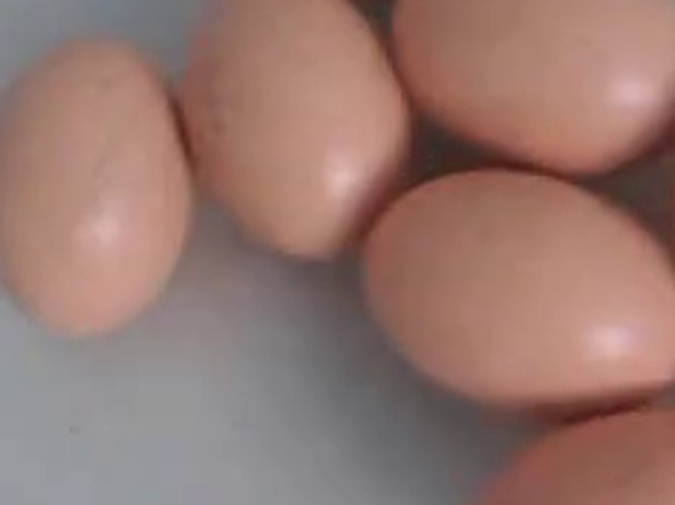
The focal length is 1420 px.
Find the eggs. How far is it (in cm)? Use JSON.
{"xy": [523, 278], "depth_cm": 23.4}
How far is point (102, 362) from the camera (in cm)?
30.2
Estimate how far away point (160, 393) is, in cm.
29.8
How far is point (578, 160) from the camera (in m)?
0.25
